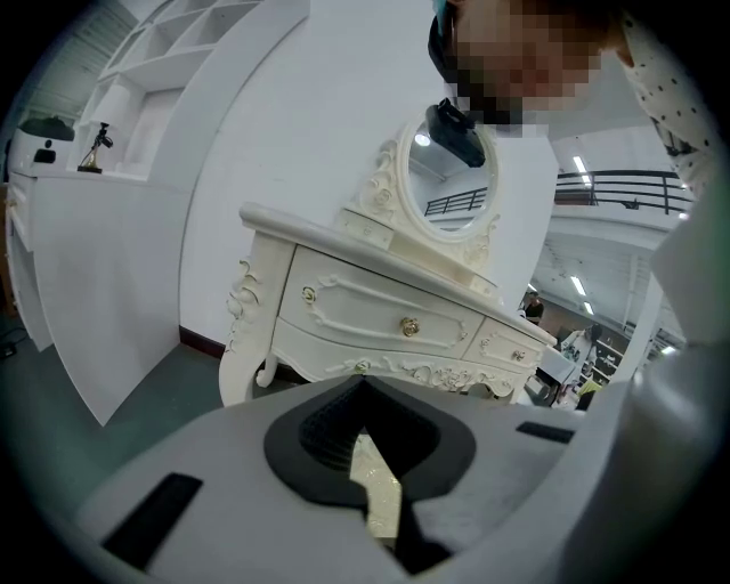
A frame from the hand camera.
(1) I want to know how far the surface at x=483, y=240 is from the surface at x=234, y=224. (in centimeters) Just the number.
Solution: 107.4
(2) Estimate depth: the surface at x=394, y=175. (in centimeters) Just the number.
Solution: 55.4
(3) Compare the depth of the surface at x=471, y=194 and the surface at x=354, y=172. Which is farther?
Solution: surface at x=471, y=194
(4) Please verify whether the lens is less than 100 centimeters from the surface at x=234, y=224.
Solution: Yes
(5) Depth order question: does the surface at x=483, y=240 come after the surface at x=334, y=244 going away from the camera?
Solution: Yes
(6) does the camera sit more than 45 centimeters from the surface at x=492, y=177
Solution: Yes
